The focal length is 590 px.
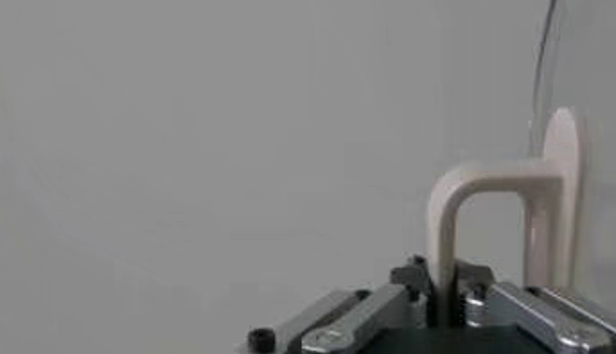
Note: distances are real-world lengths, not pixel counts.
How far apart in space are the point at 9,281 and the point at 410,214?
543 millimetres

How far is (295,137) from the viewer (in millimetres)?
651

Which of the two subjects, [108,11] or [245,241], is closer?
[108,11]

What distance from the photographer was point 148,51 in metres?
0.668

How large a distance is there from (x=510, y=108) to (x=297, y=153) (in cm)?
23.4

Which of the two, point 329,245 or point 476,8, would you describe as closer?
point 476,8

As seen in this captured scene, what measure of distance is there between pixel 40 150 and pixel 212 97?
9.27 inches

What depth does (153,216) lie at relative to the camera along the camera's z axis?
2.432 feet

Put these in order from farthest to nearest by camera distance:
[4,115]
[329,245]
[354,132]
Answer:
[4,115], [329,245], [354,132]

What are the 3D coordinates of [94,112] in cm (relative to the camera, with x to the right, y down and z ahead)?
(-23.8, -7.5, 71.5)

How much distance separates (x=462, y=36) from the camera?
556 mm

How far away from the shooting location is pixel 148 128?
0.700m

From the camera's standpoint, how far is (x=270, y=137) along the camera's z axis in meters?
0.660

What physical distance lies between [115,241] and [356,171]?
0.321 m

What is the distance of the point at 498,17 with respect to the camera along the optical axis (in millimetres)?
538

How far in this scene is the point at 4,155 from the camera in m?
0.772

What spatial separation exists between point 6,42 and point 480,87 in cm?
53.3

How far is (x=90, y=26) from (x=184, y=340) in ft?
1.310

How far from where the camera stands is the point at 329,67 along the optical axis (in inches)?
23.98

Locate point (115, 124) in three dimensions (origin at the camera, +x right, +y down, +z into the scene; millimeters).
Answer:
(-214, -60, 711)

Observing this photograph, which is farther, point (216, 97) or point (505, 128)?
point (216, 97)

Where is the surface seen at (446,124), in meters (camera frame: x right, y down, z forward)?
(0.143, -0.053, 0.594)

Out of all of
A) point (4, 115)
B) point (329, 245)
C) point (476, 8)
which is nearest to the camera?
point (476, 8)
